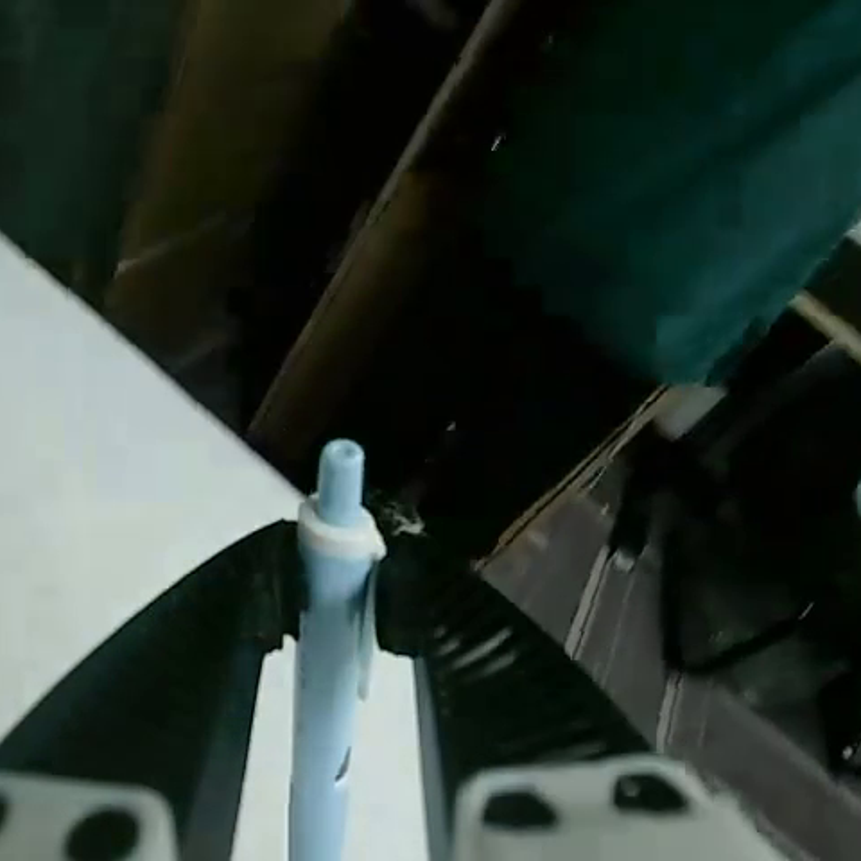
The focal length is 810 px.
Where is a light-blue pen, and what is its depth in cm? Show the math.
Location: (330, 664)
Endpoints: (297, 649), (372, 652)
Apparent span = √((372 − 297)² + (652 − 649)²) = 75 px
Physical span ≈ 1.3 cm
Depth = focal length × physical span / apparent span = 810 × 1.3 / 75 = 14.0 cm
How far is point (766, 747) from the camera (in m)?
1.754
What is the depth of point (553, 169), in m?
0.899
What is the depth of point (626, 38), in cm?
80.6
